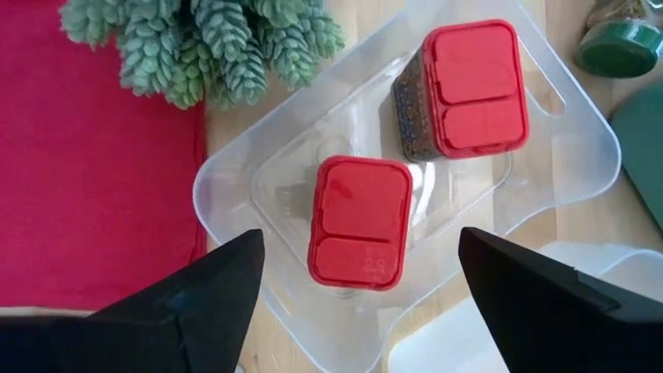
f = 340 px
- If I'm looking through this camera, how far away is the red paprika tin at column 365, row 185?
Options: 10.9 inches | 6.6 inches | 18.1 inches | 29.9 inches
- 6.6 inches
